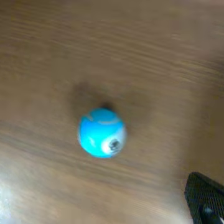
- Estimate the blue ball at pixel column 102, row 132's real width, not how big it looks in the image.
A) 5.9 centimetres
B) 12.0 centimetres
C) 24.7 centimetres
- A)
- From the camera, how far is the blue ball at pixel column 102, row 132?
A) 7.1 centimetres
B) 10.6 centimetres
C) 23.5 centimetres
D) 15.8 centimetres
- C)
